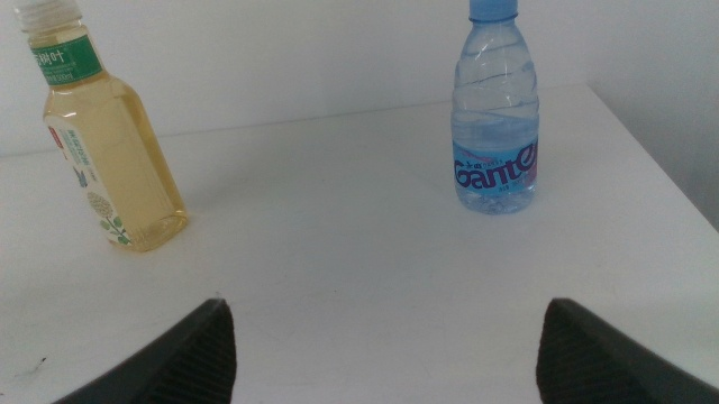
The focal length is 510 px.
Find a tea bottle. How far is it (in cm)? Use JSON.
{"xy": [107, 158], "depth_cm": 38.7}
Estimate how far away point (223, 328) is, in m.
0.11
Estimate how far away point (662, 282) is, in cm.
31.9
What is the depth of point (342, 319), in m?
0.33
